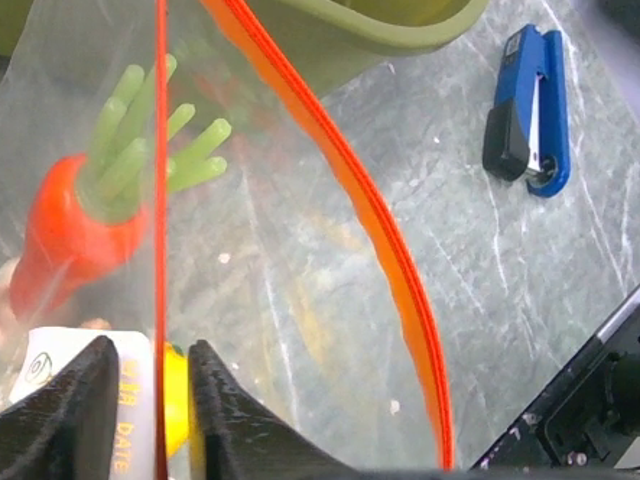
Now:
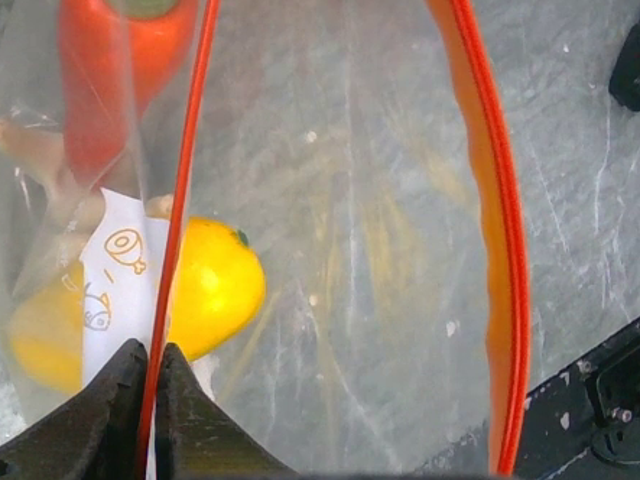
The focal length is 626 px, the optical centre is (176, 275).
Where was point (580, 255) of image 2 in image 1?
[497, 315]
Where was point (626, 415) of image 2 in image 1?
[581, 458]
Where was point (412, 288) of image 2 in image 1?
[348, 376]
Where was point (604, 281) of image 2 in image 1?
[527, 334]
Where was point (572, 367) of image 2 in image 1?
[519, 422]
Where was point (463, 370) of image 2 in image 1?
[415, 445]
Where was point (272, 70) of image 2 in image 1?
[177, 206]
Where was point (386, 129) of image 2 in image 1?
[292, 238]
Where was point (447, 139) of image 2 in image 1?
[349, 236]
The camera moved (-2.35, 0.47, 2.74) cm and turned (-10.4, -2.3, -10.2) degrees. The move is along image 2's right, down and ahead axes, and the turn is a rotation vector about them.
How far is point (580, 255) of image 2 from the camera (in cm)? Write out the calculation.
Same point in image 1: (497, 315)
Lens distortion: small
With the camera's turn undone = (497, 315) rotated by (10.4, 2.3, 10.2) degrees = (526, 261)
Shift in x = 526 - 580 = -54 px
Pixels from centre = 526 - 176 = 350 px
Depth = (focal length * move right - pixels from centre * move ahead) / shift = (626 * (-2.35) - 350 * 2.74) / (-54) = (-1471.1 - 959) / (-54) = -2430.1 / (-54) = 45.0 cm
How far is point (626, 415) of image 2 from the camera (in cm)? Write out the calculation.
Same point in image 1: (581, 458)
Lens distortion: too large to triangulate
Depth ≈ 44.5 cm
